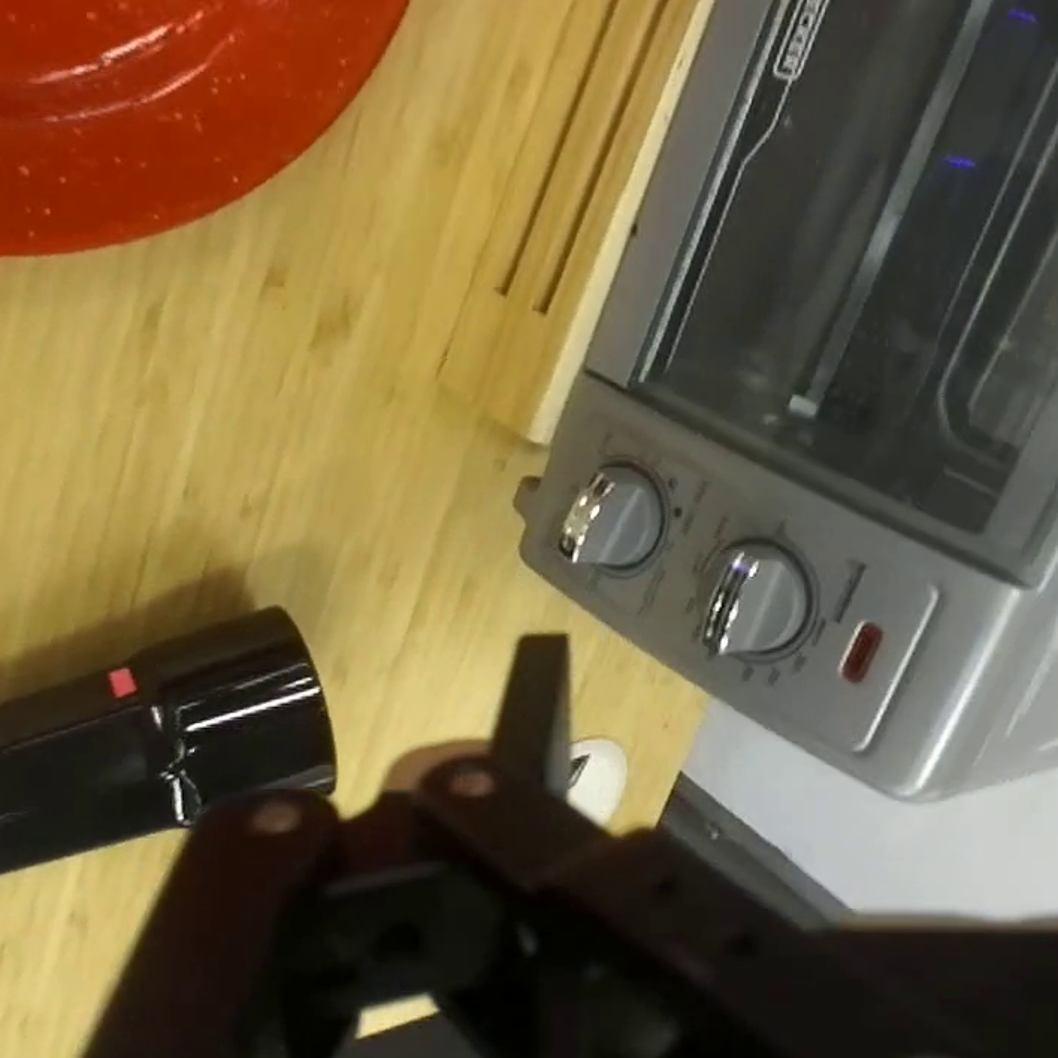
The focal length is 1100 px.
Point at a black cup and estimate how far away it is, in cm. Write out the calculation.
Location: (112, 746)
Edge pixels: (91, 676), (133, 838)
Size in the image = sqrt((133 - 91)^2 + (838 - 676)^2) = 167 px
Real size: about 5.9 cm
Depth = focal length * real size / size in the image = 1100 * 5.9 / 167 = 38.9 cm
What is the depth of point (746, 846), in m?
0.926
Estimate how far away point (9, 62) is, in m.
0.304
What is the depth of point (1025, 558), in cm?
32.9
